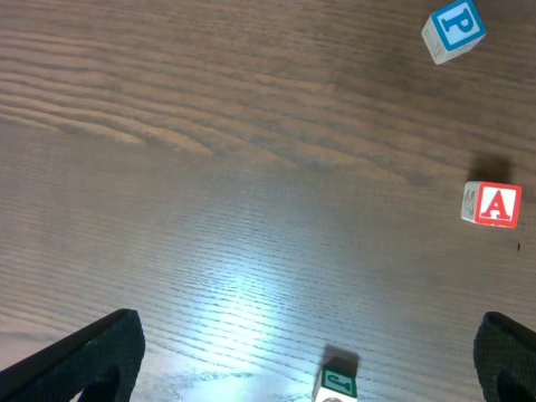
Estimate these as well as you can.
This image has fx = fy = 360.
Projected onto the approach axis, the distance from the fingertips to the cube at (x=493, y=199) comes to 158 mm.
Projected onto the approach axis, the distance from the fingertips to the block at (x=455, y=29) comes to 205 mm.
The in-plane displacement between the gripper axis and the block at (x=455, y=29) amounts to 103 mm right and 69 mm up.
Aligning the TCP with the cube at (x=493, y=199) requires a shift to the right.
